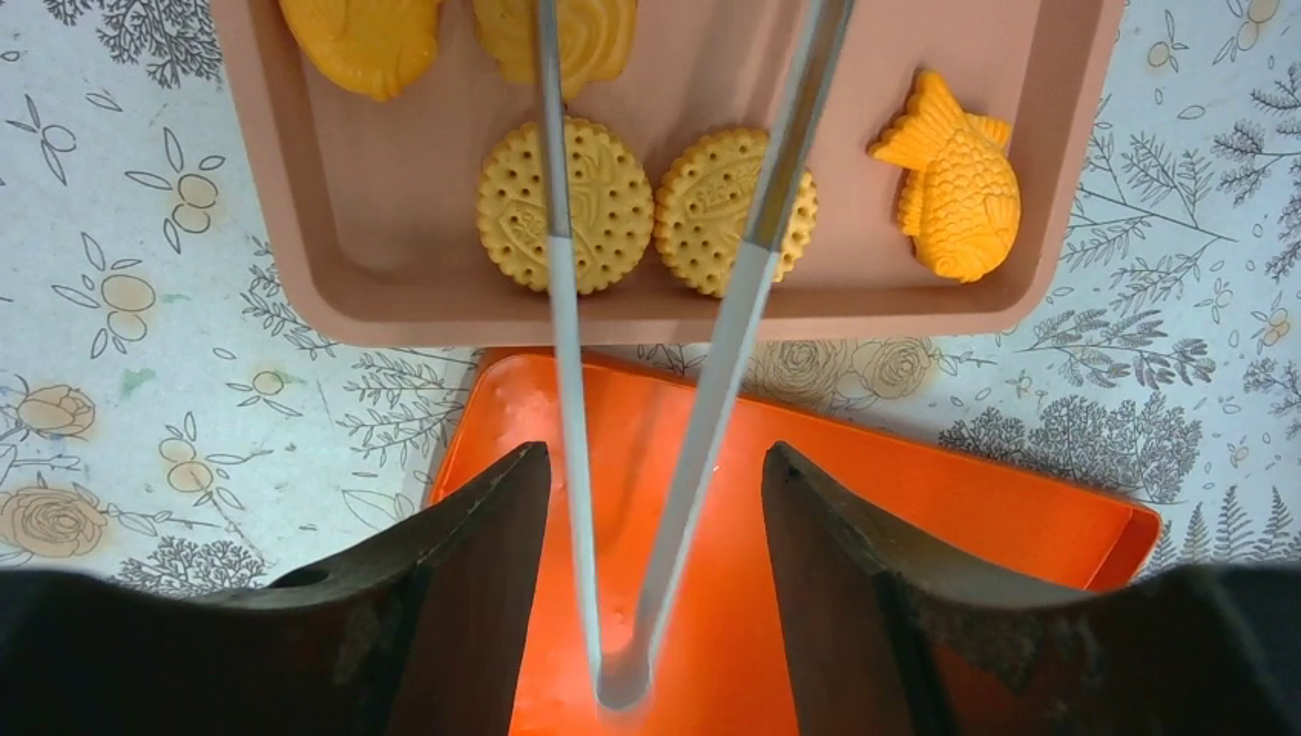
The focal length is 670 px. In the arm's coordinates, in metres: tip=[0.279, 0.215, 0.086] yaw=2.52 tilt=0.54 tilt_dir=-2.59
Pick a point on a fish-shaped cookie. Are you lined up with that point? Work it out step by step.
Fish-shaped cookie: at (959, 203)
Where the gripper would land: (603, 346)
Gap right in the picture ≈ 0.104 m
Gap up in the picture ≈ 0.046 m
Picture right, in the arm's axes = (cos(yaw), sin(yaw)) = (cos(2.52), sin(2.52)) = (-0.813, 0.582)
Picture up, in the arm's axes = (-sin(yaw), cos(yaw)) = (-0.582, -0.813)
Move = gap right × picture right + gap up × picture up = 0.104 × (-0.813, 0.582) + 0.046 × (-0.582, -0.813) = (-0.111, 0.023) m
New position = tip + move = (0.279, 0.215) + (-0.111, 0.023) = (0.168, 0.238) m
Distance to move = √((-0.111)² + 0.023²) = 0.113 m
Lined up (within 0.02 m)? 0.113 ≥ 0.02, so no
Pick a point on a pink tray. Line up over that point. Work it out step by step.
Pink tray: at (364, 164)
Where the gripper would land: (603, 346)
Gap right in the picture ≈ -0.063 m
Gap up in the picture ≈ 0.060 m
Picture right, in the arm's axes = (cos(yaw), sin(yaw)) = (cos(2.52), sin(2.52)) = (-0.813, 0.582)
Picture up, in the arm's axes = (-sin(yaw), cos(yaw)) = (-0.582, -0.813)
Move = gap right × picture right + gap up × picture up = -0.063 × (-0.813, 0.582) + 0.060 × (-0.582, -0.813) = (0.016, -0.085) m
New position = tip + move = (0.279, 0.215) + (0.016, -0.085) = (0.295, 0.130) m
Distance to move = √(0.016² + (-0.085)²) = 0.086 m
Lined up before moving (within 0.02 m)? 0.086 ≥ 0.02, so no
